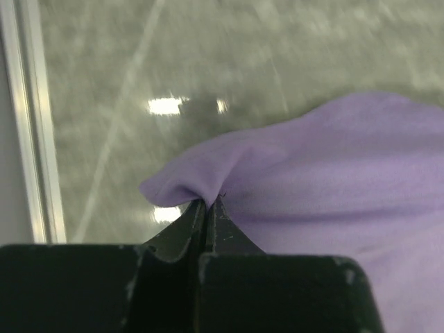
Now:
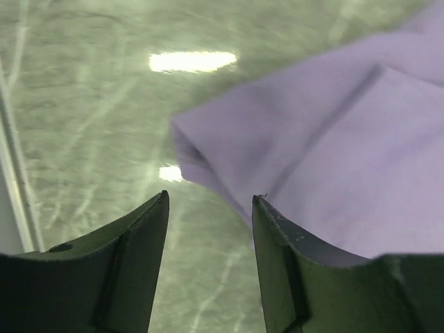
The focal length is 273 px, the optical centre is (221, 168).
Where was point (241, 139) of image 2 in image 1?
hidden
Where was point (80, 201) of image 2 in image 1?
out of view
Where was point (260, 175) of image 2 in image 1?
hidden
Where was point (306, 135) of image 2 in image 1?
hidden
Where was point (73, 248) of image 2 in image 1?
on the gripper
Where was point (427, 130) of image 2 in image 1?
out of view
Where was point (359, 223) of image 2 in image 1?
out of view
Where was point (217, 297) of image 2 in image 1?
out of view
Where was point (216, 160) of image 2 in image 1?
hidden
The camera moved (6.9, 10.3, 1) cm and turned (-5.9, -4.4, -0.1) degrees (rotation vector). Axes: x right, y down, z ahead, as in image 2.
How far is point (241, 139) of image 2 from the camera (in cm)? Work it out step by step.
In image 1: hidden, so can't triangulate
Depth by eye ≈ 23.3 cm
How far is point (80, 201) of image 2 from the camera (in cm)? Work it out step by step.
In image 1: out of view, so can't triangulate
Depth by eye ≈ 24.9 cm
